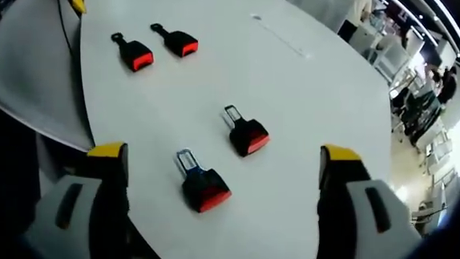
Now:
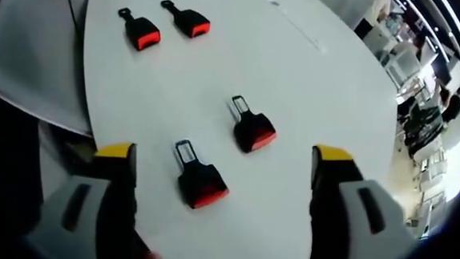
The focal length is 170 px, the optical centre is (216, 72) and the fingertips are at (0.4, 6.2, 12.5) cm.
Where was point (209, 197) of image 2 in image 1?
[213, 200]
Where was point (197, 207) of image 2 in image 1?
[203, 210]
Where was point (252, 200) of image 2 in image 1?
[255, 200]
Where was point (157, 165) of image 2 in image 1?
[160, 174]
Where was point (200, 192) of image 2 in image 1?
[204, 196]
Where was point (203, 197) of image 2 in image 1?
[208, 201]
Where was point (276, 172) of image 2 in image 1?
[274, 172]
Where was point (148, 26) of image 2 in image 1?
[141, 48]
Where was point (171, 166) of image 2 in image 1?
[174, 174]
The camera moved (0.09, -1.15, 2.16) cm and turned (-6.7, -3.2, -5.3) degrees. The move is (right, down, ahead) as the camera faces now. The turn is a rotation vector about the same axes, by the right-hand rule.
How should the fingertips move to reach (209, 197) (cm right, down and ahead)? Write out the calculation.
Same point in image 1: (213, 200)
Lens distortion: significant, but it mostly cancels in the depth
Without the rotation = (213, 200) rotated by (6.7, 3.2, 5.3) degrees = (212, 171)
Disparity in y = 171 − 197 = -26 px
Pixels from centre = 171 − 72 = 99 px
Depth = (focal length × move down − pixels from centre × move ahead) / disparity = (170 × (-1.15) − 99 × 2.16) / (-26) = (-195.5 − 213.84) / (-26) = -409.34 / (-26) = 15.7 cm
Right of the camera ≈ -0.8 cm
Down from the camera ≈ 14.3 cm
Offset = (right, down, depth) − fingertips = (-0.8, 14.3, 15.7) − (0.4, 6.2, 12.5) = (-1.2, 8.1, 3.2) cm
Between the fingers? no
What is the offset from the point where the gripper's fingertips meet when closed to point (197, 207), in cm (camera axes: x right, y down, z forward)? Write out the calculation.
Same point in image 1: (203, 210)
Lens distortion: significant, but it mostly cancels in the depth
Without the rotation = (203, 210) rotated by (6.7, 3.2, 5.3) degrees = (202, 178)
Disparity in y = 178 − 207 = -29 px
Pixels from centre = 178 − 72 = 106 px
Depth = (focal length × move down − pixels from centre × move ahead) / disparity = (170 × (-1.15) − 106 × 2.16) / (-29) = (-195.5 − 228.96) / (-29) = -424.46 / (-29) = 14.6 cm
Right of the camera ≈ -2.1 cm
Down from the camera ≈ 15.1 cm
Offset = (right, down, depth) − fingertips = (-2.1, 15.1, 14.6) − (0.4, 6.2, 12.5) = (-2.5, 8.9, 2.1) cm
Between the fingers? no
